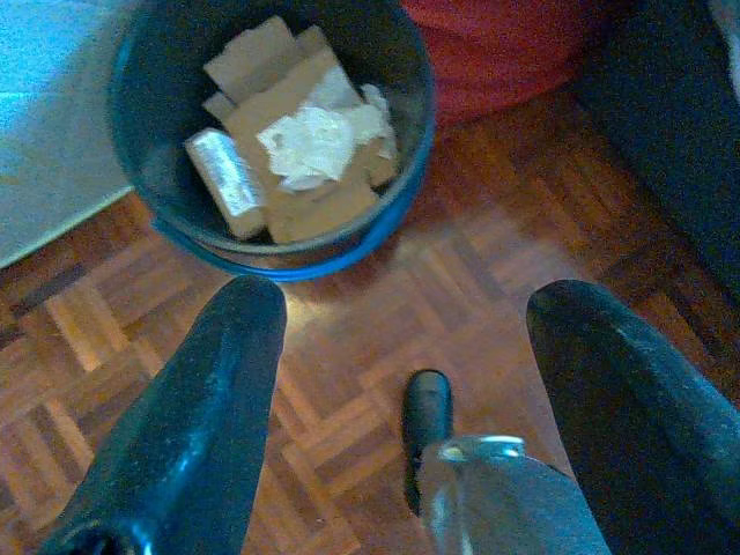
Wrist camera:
Query: Camera distance of the small wrapped roll near column 227, row 174, in centimetres? Return JSON.
Result: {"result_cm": 51.6}
Query: Distance to pixel column 379, row 533 exceeds distance to the dark round bin near column 149, row 198 by how much, in centimetres? Return JSON.
Result: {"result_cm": 21.1}
Query: how far between the dark round bin near column 149, row 198 and the small wrapped roll near column 227, row 174
[centimetres] Return JSON.
Result: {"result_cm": 11.8}
Query: Looking at this photo, what's the depth of pixel column 628, row 237, in centimetres? Return JSON.
Result: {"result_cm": 67.9}
Query: Kindly provide the distance between pixel column 628, row 237 and pixel column 611, row 470. [centimetres] Return JSON.
Result: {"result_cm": 70.5}
